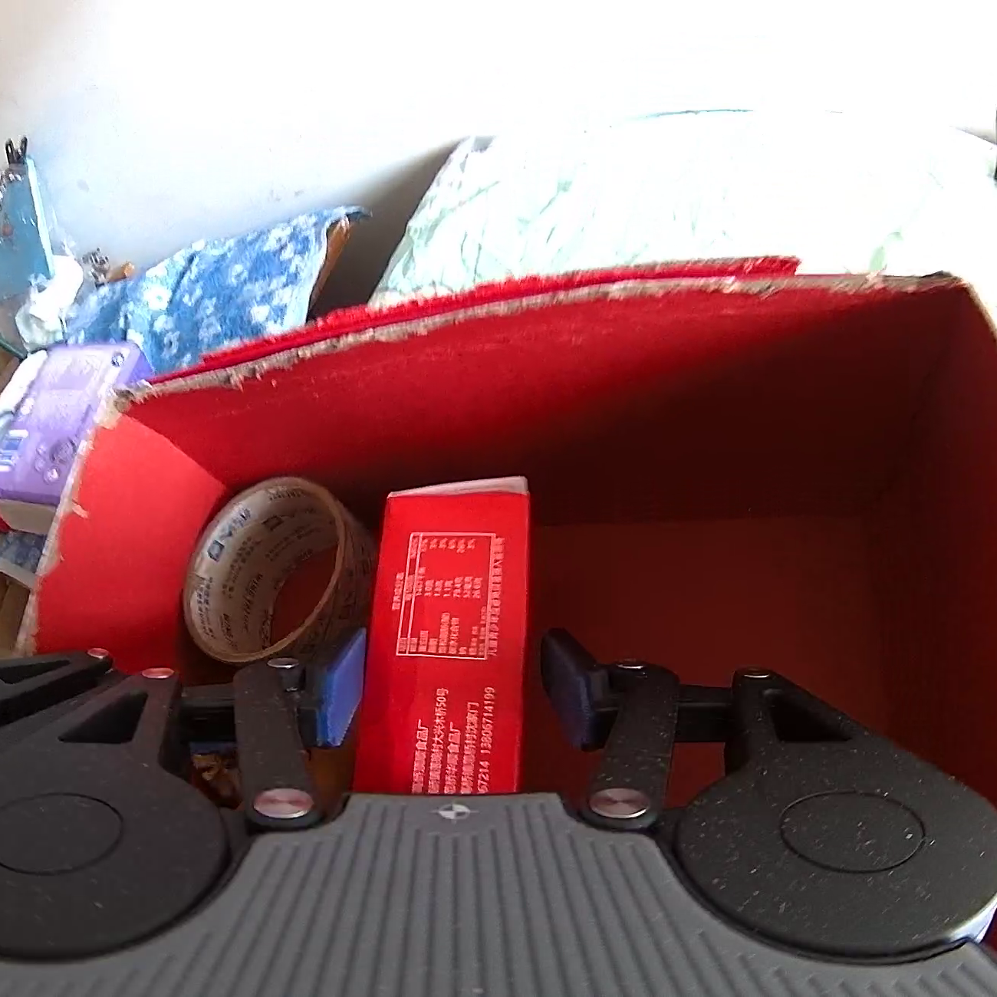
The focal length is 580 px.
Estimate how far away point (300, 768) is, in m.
0.062
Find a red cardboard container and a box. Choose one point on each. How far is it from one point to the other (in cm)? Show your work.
Red cardboard container: pixel (795, 475), depth ≈ 17.8 cm
Box: pixel (442, 708), depth ≈ 12.1 cm
Offset across the image ≈ 13.5 cm
Depth offset = 17.8 − 12.1 = 5.7 cm
Straight-line distance = √(offset across the image² + depth offset²) = √(13.5² + 5.7²) = 14.7 cm
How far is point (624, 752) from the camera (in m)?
0.066
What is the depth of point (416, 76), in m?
0.407
